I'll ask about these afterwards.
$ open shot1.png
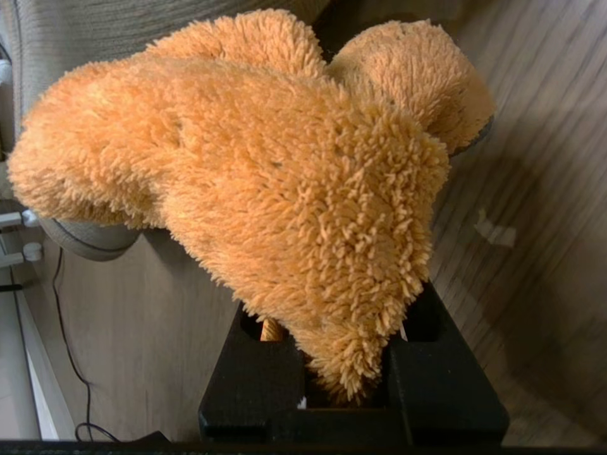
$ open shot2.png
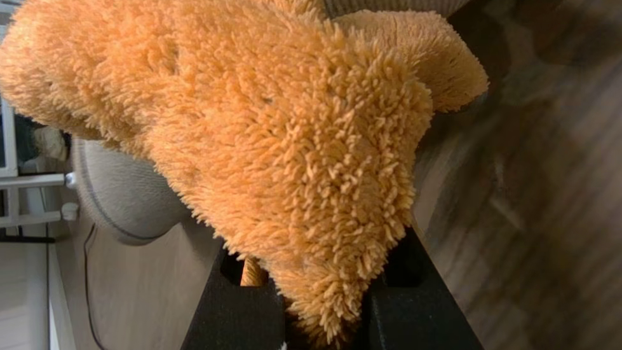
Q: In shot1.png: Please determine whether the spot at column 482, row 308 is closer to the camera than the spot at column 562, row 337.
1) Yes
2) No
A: 2) No
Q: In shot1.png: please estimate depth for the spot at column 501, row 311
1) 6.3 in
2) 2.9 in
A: 1) 6.3 in
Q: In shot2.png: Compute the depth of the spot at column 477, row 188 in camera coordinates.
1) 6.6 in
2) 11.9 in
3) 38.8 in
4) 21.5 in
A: 1) 6.6 in
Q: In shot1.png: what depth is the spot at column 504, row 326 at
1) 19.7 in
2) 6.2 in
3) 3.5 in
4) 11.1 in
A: 2) 6.2 in
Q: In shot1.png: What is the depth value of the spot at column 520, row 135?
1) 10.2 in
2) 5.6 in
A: 2) 5.6 in
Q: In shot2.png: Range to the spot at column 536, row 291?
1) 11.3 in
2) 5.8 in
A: 2) 5.8 in
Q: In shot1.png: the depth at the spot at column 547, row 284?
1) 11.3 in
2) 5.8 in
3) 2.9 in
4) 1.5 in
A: 2) 5.8 in
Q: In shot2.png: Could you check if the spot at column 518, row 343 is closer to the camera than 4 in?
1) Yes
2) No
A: 2) No
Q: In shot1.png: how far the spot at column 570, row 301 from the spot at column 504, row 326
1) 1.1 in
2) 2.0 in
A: 1) 1.1 in
